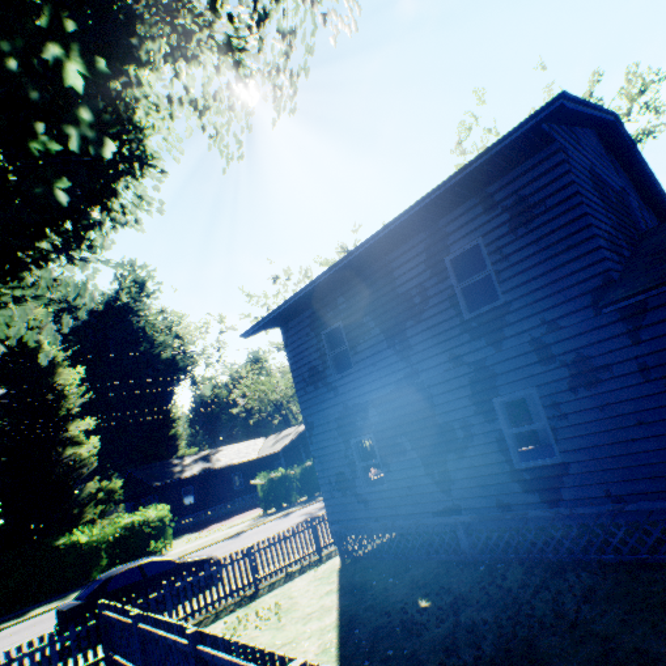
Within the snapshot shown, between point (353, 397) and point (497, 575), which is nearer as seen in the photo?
point (497, 575)

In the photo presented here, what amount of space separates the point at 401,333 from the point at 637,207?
877 cm

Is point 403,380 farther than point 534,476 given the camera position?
Yes

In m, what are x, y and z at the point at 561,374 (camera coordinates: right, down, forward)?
(4.59, 0.85, 7.98)

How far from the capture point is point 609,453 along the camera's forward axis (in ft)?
24.1

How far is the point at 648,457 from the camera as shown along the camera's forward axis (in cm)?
689

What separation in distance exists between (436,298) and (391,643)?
7.20m

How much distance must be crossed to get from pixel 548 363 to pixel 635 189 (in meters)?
9.68

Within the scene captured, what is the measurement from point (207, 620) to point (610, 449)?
1095cm

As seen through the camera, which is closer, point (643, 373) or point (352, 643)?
point (643, 373)

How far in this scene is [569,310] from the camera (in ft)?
25.8

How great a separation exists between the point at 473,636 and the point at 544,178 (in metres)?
8.45

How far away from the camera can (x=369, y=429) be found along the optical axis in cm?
1203

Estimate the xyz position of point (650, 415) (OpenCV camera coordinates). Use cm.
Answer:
(560, 145, 686)

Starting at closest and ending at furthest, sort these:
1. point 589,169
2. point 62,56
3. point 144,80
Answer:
point 62,56 → point 589,169 → point 144,80

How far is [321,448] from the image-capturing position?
13.7 meters

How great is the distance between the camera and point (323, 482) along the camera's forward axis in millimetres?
13663

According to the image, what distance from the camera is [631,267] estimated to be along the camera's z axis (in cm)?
771

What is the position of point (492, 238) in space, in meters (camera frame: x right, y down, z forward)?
(3.54, -2.05, 9.06)

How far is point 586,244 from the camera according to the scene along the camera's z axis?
7.63 m

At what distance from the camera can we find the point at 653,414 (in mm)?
6829

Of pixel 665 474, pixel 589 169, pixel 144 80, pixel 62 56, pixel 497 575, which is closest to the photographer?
pixel 62 56

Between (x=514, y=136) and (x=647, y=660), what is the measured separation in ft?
26.4
